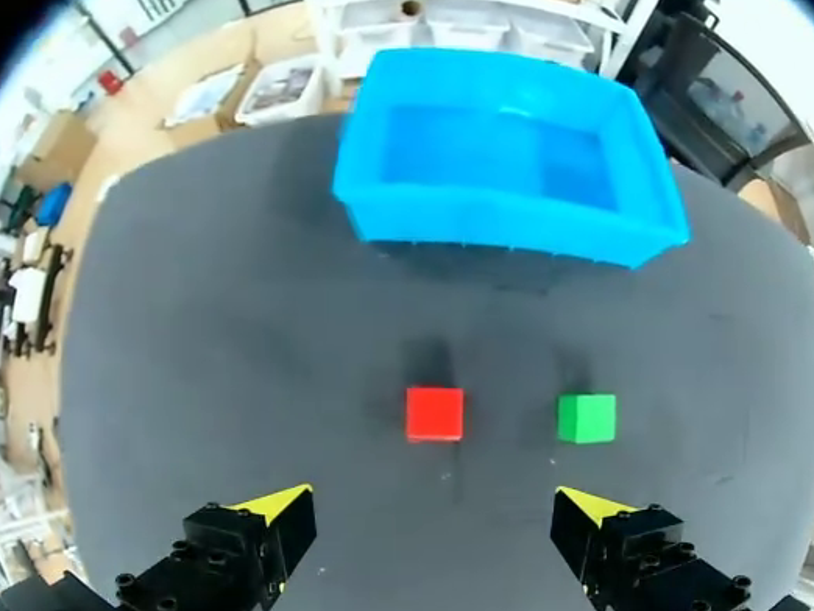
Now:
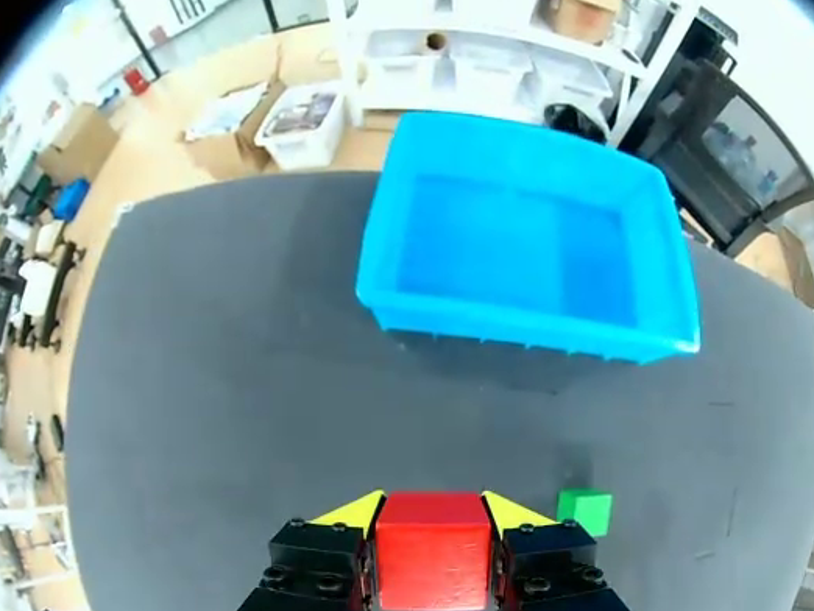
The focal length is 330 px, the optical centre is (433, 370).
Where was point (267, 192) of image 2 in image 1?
[247, 142]
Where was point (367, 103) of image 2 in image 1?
[345, 73]
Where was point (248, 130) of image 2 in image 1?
[228, 109]
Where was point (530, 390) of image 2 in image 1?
[519, 291]
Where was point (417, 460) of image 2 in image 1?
[407, 366]
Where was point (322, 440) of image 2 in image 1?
[309, 355]
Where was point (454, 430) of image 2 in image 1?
[444, 333]
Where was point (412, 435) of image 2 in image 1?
[401, 341]
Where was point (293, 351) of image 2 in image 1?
[279, 273]
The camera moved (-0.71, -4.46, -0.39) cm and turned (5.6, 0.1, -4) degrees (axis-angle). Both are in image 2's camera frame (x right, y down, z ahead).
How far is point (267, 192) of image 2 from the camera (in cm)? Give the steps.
In image 1: (247, 142)
Lens distortion: too large to triangulate
Depth by eye ≈ 25.5 cm
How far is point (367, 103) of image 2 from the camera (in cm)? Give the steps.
In image 1: (345, 73)
Lens distortion: too large to triangulate
Depth by eye ≈ 101.2 cm
